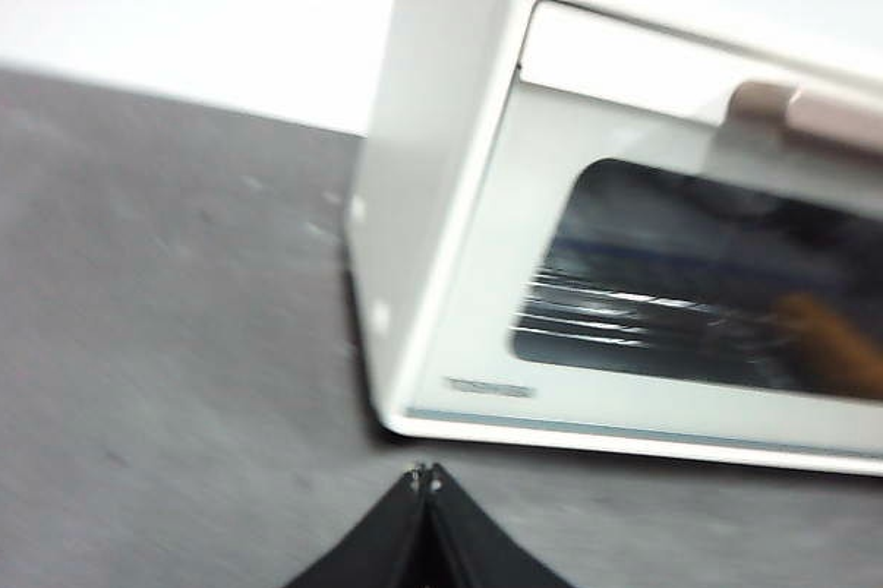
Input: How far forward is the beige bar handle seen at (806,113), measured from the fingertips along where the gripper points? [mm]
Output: 105mm in the pointing direction.
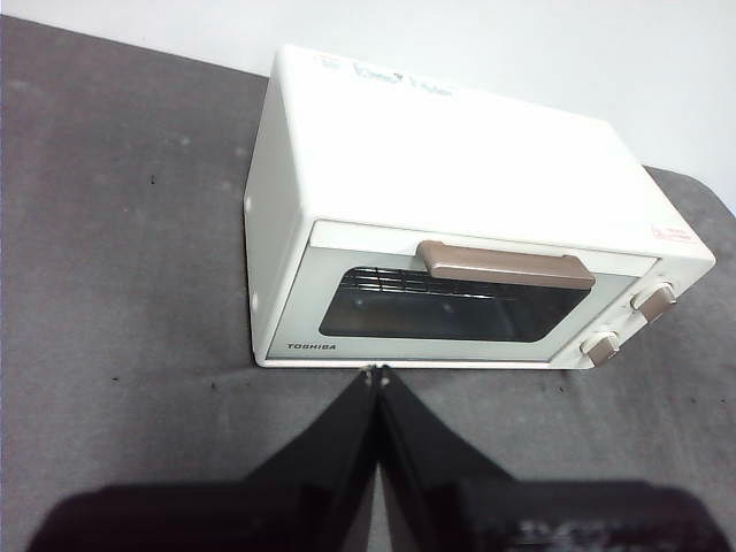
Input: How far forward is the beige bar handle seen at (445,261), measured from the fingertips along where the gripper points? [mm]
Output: 212mm in the pointing direction.
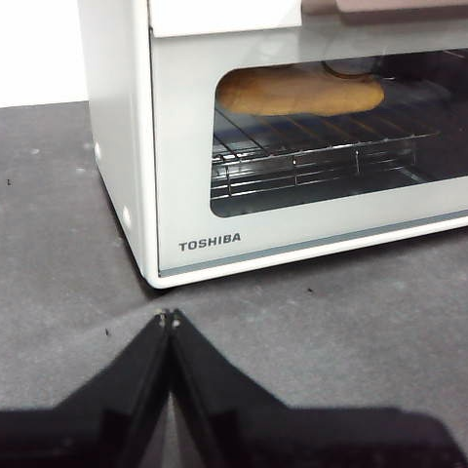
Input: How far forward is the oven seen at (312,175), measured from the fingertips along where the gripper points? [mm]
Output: 292mm in the pointing direction.
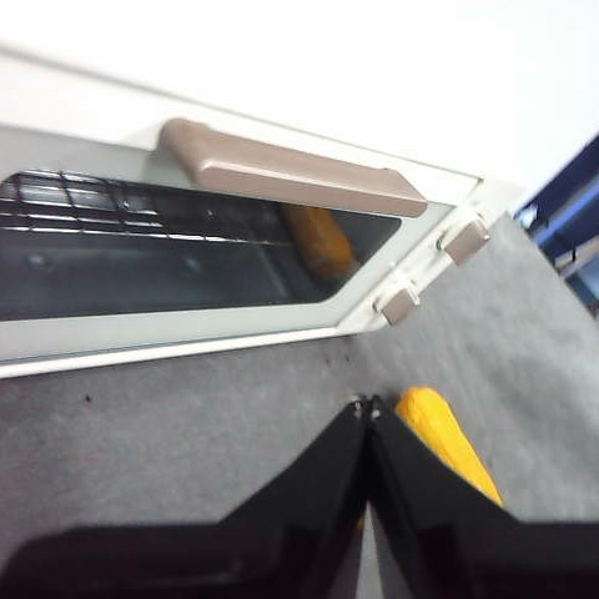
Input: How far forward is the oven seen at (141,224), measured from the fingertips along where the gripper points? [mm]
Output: 275mm in the pointing direction.
